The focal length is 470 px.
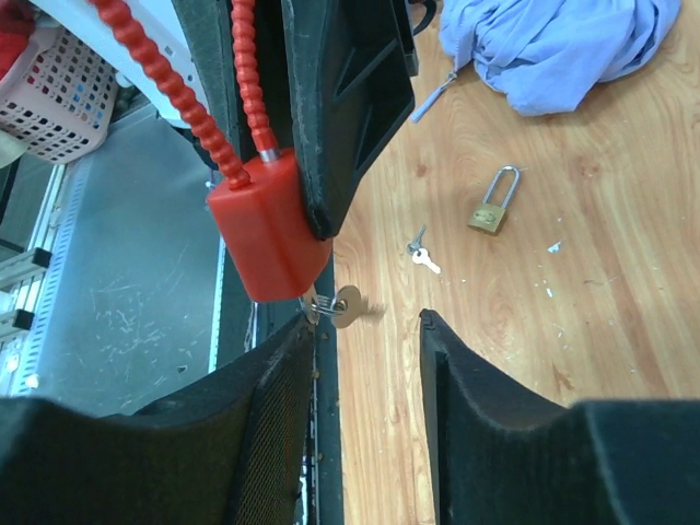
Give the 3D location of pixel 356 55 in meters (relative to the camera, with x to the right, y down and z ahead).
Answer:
(0.002, -0.069, 0.156)

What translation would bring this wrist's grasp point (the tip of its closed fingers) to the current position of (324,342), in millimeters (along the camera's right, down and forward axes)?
(-32, 65, 347)

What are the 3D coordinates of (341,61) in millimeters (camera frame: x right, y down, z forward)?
(-2, -62, 145)

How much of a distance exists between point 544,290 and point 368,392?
7.29 inches

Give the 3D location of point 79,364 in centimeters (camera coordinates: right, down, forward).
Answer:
(-37.0, 14.1, 67.5)

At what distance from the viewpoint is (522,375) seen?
37.7cm

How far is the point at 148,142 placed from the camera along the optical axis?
2.729ft

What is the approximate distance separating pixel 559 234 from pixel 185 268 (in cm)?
47.0

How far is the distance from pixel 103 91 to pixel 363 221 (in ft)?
2.181

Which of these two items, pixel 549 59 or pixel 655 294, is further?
pixel 549 59

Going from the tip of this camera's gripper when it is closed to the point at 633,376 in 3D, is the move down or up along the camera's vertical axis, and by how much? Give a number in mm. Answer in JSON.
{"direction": "down", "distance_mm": 67}

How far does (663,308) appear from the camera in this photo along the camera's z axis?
342 millimetres

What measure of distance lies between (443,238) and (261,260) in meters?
0.367

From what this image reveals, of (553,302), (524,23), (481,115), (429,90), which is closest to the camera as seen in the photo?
(553,302)

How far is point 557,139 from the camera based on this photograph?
44.6 centimetres

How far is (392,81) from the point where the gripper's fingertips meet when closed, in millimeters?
87

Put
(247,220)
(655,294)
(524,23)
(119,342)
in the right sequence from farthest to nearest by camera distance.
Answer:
(119,342) > (524,23) > (655,294) > (247,220)

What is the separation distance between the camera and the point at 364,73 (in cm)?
14.8

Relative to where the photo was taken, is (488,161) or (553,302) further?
(488,161)

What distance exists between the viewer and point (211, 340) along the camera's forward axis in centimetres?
56.6

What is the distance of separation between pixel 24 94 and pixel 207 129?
0.869m

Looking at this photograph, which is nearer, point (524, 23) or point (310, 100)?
point (310, 100)

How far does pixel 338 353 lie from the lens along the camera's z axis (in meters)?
0.474

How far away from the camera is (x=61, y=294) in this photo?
30.28 inches

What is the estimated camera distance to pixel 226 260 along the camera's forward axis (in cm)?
60.7

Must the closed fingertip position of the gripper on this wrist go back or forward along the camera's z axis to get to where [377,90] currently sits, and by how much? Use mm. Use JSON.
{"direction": "forward", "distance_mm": 20}

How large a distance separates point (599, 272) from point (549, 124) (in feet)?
0.552
